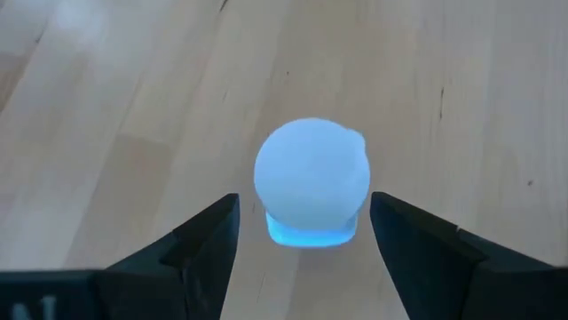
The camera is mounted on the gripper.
1. Give the depth of the point at (542, 116) relative to the camera. Roughly is fine. Reply in plain English.
Roughly 173 mm.
2. What's the range from the camera to the point at (117, 108)? Roughly is fine. Reply in plain English.
200 mm, roughly.
3. Tell me if the point at (189, 169) is beyond 80 mm from the camera. Return a boolean.
True
4. Compute the depth of the point at (341, 269) in camera coordinates. Roughly is fine. Reply in plain English.
The camera is 159 mm from the point at (341, 269).
5. What distance is the point at (95, 128) from the camera at? Roughly is fine. Reply in plain English.
Maybe 198 mm.
